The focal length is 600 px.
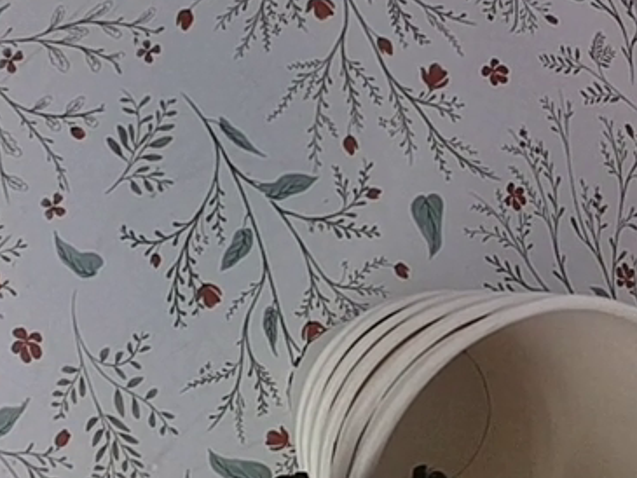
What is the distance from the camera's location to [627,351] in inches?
4.78

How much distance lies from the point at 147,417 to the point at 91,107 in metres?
0.155

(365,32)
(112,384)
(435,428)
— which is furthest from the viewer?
(365,32)

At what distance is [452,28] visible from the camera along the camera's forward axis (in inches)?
12.75

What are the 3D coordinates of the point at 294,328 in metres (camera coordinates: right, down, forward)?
(-0.012, 0.044, 0.288)

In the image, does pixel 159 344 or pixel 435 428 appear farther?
pixel 159 344

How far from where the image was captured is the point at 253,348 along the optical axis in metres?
0.283

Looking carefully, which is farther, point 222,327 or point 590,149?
point 590,149

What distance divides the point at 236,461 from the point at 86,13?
0.241m

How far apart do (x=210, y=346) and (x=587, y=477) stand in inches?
7.22

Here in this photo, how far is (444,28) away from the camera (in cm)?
32.2

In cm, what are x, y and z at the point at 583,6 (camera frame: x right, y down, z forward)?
(17.6, -15.3, 34.6)

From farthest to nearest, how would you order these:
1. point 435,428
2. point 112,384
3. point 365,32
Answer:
point 365,32 → point 112,384 → point 435,428

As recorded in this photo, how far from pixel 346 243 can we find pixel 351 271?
1.4 centimetres

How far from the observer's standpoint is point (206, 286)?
0.282 meters

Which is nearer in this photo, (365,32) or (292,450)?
(292,450)

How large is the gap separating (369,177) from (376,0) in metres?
0.104

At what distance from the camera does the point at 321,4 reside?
12.20 inches

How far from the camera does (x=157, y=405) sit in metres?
0.270

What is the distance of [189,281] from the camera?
28.0 cm

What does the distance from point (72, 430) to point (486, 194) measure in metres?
0.246

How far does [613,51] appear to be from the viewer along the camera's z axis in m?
0.346

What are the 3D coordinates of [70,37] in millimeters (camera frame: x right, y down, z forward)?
(-131, -103, 282)
